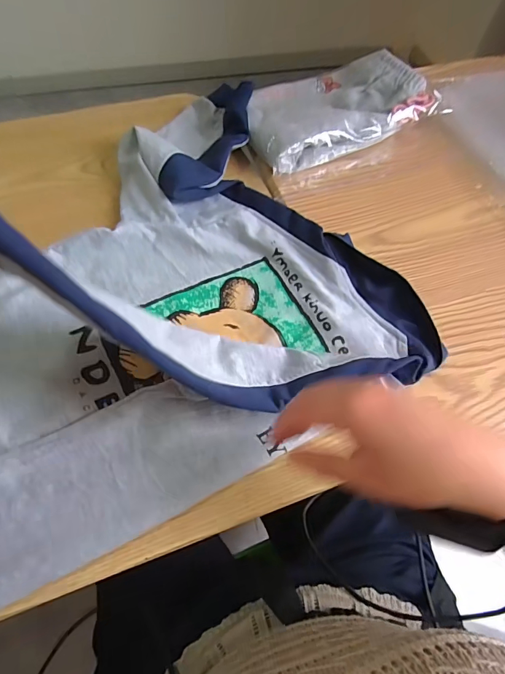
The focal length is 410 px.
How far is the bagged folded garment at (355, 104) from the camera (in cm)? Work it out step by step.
Edge pixels: (250, 144), (429, 85)
Physical span ≈ 26.6 cm
Span in the image = √((429 − 250)² + (144 − 85)²) = 188 px
Distance = focal length × physical span ÷ span in the image = 410 × 26.6 ÷ 188 = 58.0 cm
